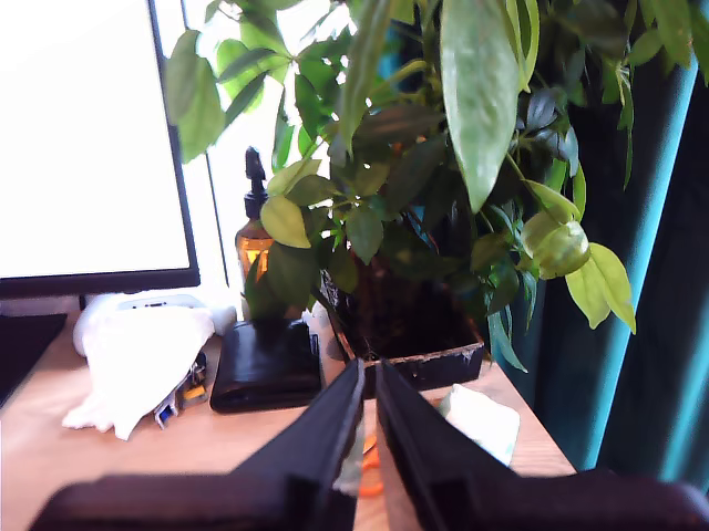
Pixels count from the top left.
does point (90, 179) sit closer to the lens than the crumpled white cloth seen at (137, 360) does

Yes.

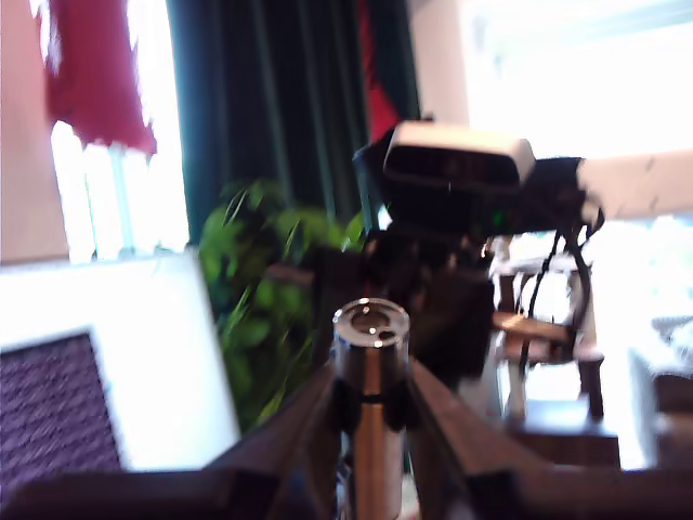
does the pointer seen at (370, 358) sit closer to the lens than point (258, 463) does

No.

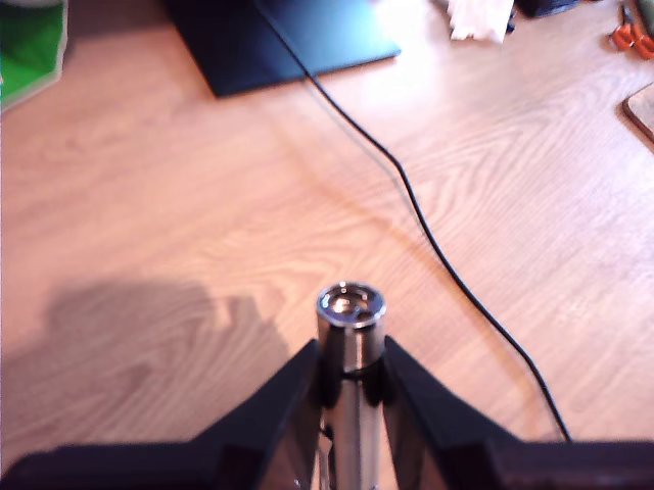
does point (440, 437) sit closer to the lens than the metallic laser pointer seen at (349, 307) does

Yes.

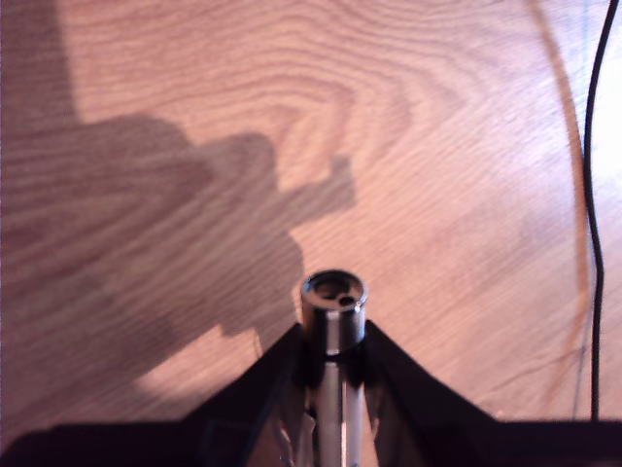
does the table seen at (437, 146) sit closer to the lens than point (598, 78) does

Yes.

